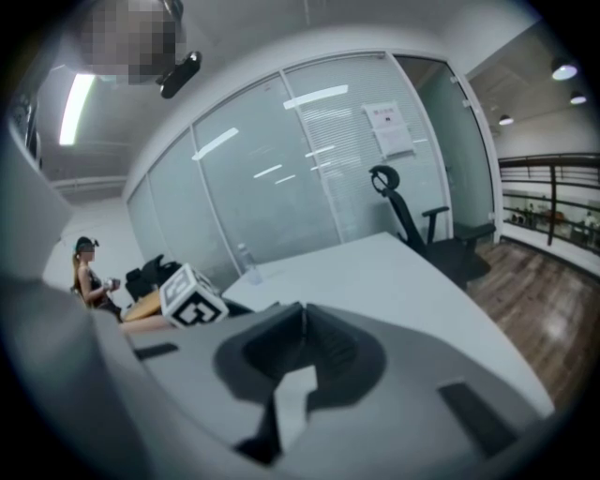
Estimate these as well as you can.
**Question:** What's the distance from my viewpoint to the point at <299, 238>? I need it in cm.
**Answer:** Approx. 122.6 cm.

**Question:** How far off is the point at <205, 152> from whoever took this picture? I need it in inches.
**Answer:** Approx. 44.6 in.

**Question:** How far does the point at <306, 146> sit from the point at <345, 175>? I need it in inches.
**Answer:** Approx. 15.6 in.

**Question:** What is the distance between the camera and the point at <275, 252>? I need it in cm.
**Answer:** Approx. 129.5 cm.

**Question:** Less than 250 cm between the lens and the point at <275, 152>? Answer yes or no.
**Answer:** Yes.

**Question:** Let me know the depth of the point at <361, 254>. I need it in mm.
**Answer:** Approx. 665 mm.

